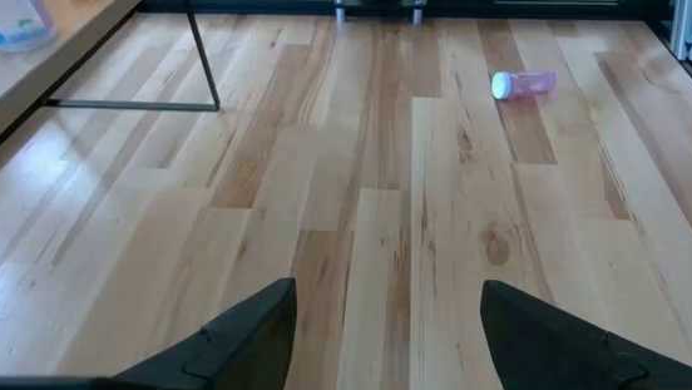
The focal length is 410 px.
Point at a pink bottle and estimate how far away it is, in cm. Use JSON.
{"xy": [512, 83], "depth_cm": 41.8}
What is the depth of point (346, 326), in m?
0.269
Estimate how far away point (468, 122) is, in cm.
40.8
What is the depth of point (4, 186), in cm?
35.9
